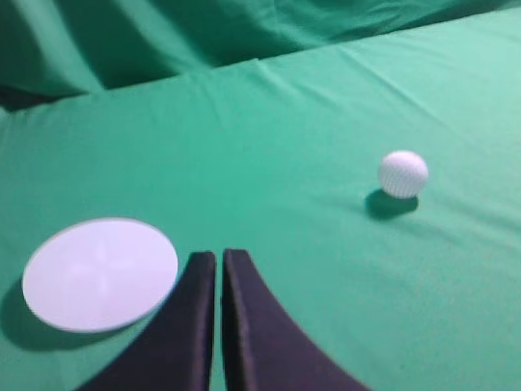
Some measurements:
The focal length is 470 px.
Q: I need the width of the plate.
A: 12 cm
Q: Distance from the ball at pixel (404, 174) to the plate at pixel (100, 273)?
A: 26 cm
